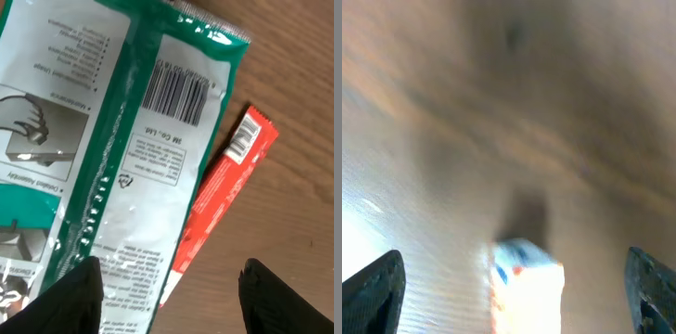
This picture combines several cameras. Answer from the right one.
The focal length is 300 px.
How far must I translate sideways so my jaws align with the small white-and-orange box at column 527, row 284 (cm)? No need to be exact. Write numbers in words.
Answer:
Right: one centimetre.
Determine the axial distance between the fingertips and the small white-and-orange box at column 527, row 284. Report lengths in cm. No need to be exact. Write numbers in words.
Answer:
Five centimetres.
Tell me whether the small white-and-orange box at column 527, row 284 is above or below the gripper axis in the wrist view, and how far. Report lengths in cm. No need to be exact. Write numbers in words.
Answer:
Down: five centimetres.
